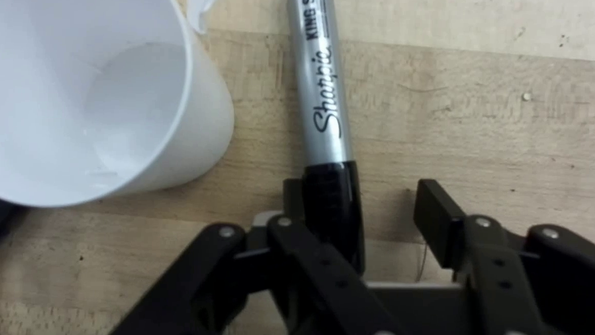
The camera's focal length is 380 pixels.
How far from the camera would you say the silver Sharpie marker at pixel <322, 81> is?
It's 6.2 in away.

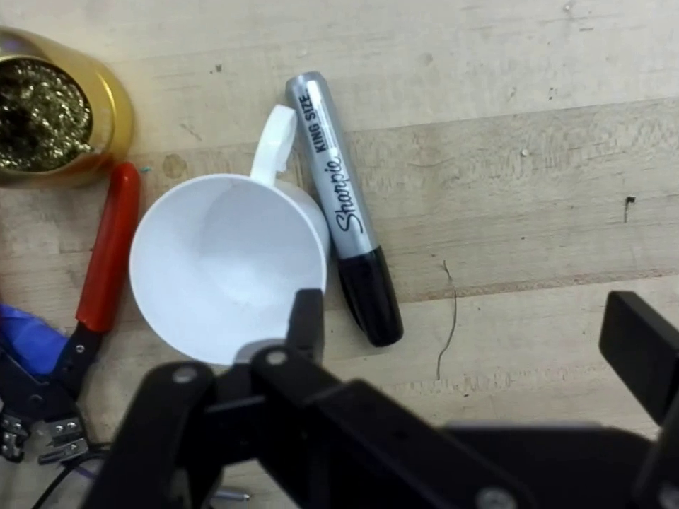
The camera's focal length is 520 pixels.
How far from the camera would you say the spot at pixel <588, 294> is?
It's 10.7 in away.

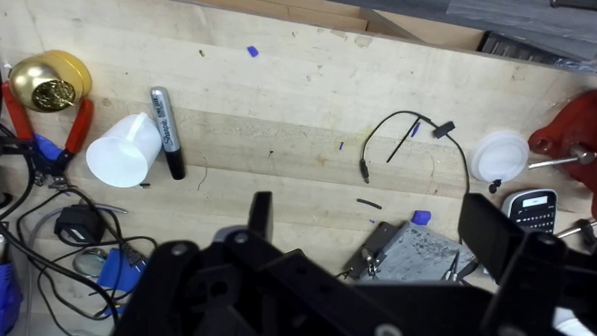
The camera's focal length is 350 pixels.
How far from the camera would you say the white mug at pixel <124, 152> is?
It's 16.9 in away.

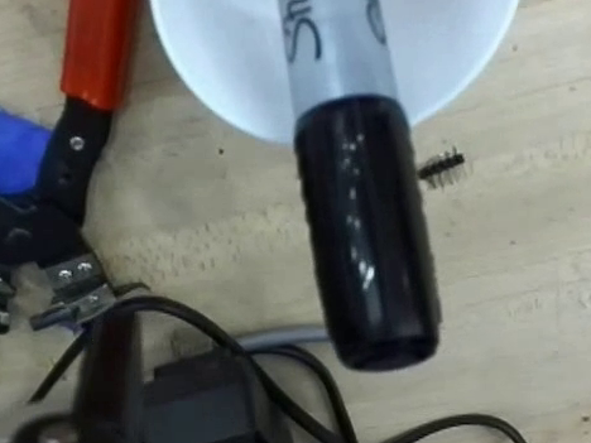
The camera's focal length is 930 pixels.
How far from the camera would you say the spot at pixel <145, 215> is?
It's 11.7 in away.

